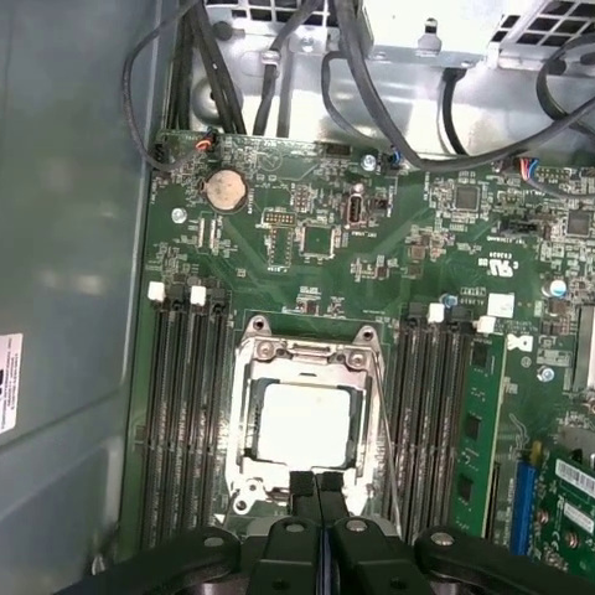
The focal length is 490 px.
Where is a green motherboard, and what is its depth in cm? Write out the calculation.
Location: (314, 242)
Edge pixels: (403, 167), (403, 529)
Size in the image = 529 - 167 = 362 px
True size ≈ 18.5 cm
Depth = focal length × true size / size in the image = 490 × 18.5 / 362 = 25.0 cm
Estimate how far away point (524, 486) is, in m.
0.24
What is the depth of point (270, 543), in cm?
10.4
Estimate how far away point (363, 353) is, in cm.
24.6
